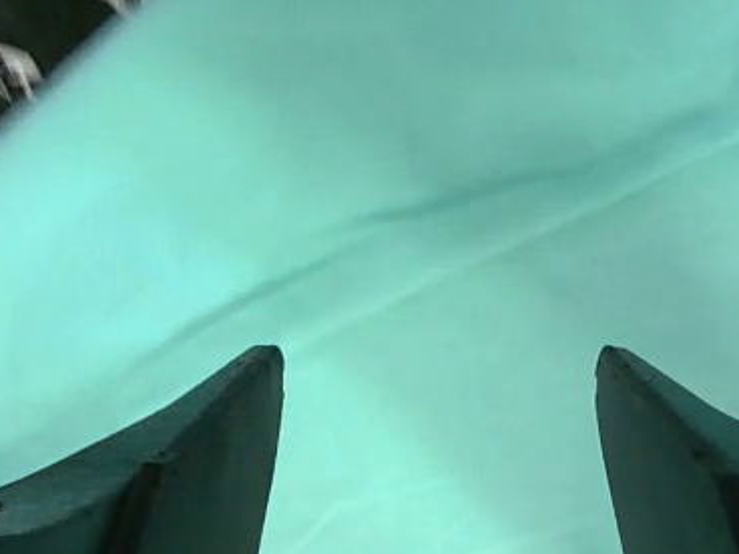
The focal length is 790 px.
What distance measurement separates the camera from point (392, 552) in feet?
0.99

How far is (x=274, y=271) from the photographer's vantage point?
238 mm

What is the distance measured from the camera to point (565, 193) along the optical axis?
205 millimetres

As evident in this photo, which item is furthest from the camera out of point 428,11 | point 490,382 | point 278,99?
point 490,382

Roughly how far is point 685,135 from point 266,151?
0.11m

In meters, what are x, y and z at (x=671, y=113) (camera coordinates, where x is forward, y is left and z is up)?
(0.186, -0.074, 0.040)

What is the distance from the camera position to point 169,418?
0.11m

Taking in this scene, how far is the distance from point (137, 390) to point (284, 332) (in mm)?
63

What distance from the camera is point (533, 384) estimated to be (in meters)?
0.24

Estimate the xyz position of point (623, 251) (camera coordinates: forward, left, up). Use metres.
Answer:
(0.210, -0.070, 0.007)

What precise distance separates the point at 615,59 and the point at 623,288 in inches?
2.61

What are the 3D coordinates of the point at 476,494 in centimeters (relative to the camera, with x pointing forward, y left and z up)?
(27.4, -3.8, -7.6)

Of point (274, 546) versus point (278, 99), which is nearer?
point (278, 99)

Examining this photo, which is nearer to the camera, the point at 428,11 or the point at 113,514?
the point at 113,514

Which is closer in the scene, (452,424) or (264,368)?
(264,368)

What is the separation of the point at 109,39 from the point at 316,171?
0.204 ft

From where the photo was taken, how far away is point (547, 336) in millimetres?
231

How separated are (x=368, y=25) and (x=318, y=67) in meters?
0.02

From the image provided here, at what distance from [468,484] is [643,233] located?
0.11 metres

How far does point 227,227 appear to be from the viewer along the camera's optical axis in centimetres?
23.2

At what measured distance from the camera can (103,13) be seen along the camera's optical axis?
204 millimetres

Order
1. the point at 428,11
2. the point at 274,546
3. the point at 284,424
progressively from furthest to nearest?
the point at 274,546 → the point at 284,424 → the point at 428,11

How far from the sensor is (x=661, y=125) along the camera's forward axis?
0.619 ft
